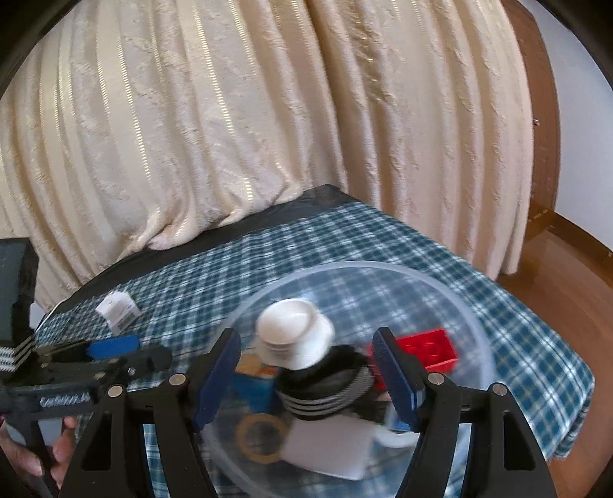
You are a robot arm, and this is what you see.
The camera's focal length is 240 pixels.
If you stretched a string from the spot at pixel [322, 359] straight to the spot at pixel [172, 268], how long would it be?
356 mm
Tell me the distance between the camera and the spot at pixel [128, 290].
368 mm
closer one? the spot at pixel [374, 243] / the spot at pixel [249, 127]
the spot at pixel [374, 243]
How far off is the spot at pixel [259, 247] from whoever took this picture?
373 mm
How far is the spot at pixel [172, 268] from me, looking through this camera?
390 mm
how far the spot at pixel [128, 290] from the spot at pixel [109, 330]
109 mm
